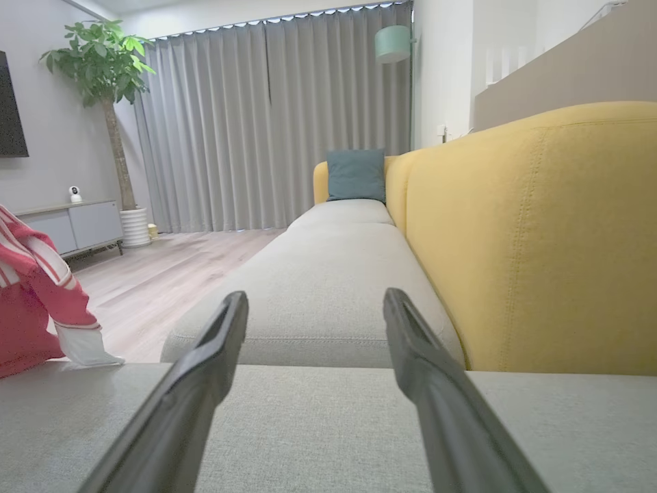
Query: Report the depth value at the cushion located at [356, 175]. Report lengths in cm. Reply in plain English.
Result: That's 271.8 cm.
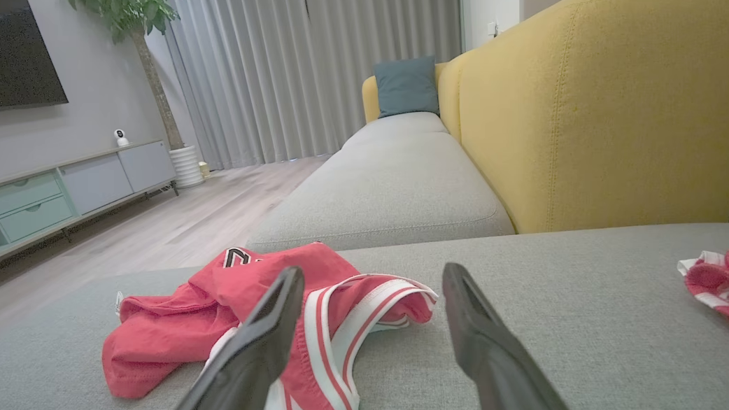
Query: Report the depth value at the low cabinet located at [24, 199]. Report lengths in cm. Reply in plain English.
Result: That's 189.5 cm.
